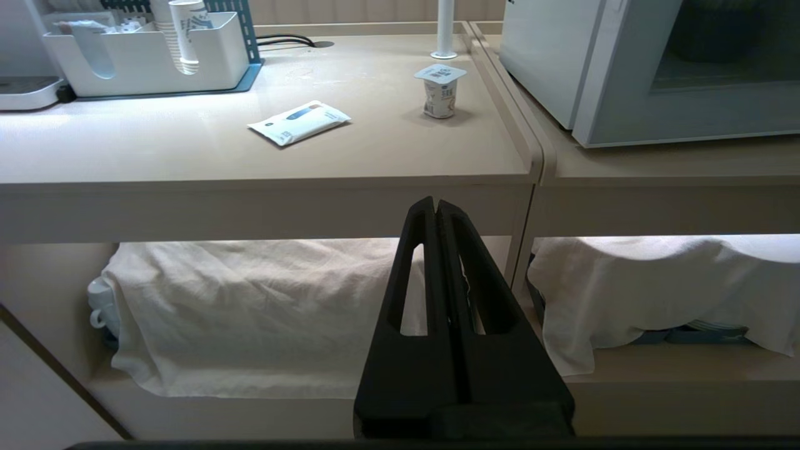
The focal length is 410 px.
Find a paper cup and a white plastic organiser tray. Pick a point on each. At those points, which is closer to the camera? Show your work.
Paper cup: pixel (440, 92), depth ≈ 59.1 cm
White plastic organiser tray: pixel (145, 72), depth ≈ 69.3 cm
Depths: 59.1 < 69.3
Closer to the camera: paper cup
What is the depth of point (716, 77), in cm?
58.7
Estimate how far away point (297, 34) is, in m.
1.02
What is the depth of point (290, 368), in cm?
83.9
